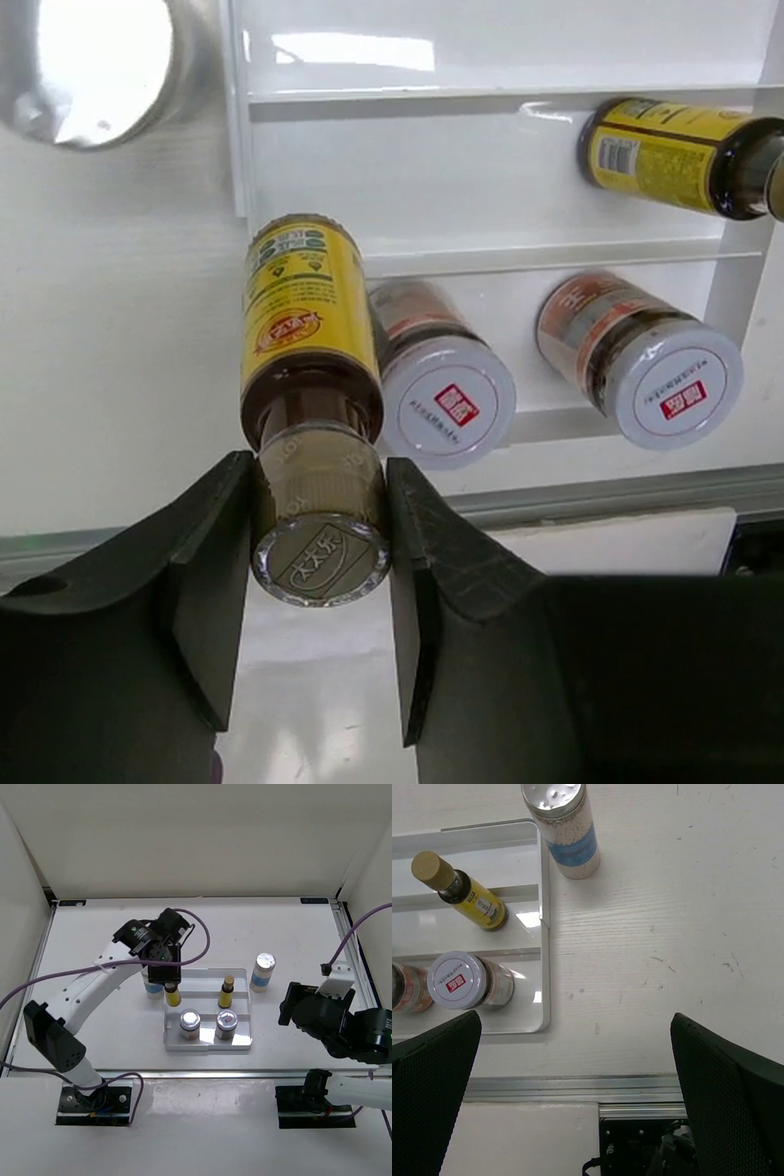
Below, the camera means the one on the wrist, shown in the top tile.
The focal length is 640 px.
- Which would the camera see as farther away: the spot at (538, 80) or the held yellow bottle at (309, 312)?
- The spot at (538, 80) is the farther one.
- Which has more distance from the camera: the spot at (688, 543) or the spot at (63, 510)?
- The spot at (688, 543) is further away.
- How far is the spot at (155, 667) from where the picture was taken in centimeters?
- Close to 7.4 centimetres.
- Estimate the camera's range to the spot at (113, 353). Use centimeters.
- I'd estimate 34.2 centimetres.
- distance camera the spot at (152, 651)
Use centimeters.
- 7.2 centimetres from the camera.
- For this image, determine the depth of the spot at (515, 515). Use centimeters.
- Close to 44.5 centimetres.
- Estimate how far the held yellow bottle at (309, 312) lies from the spot at (688, 543) in the physical scene. Use centimeters.
- Approximately 40.7 centimetres.
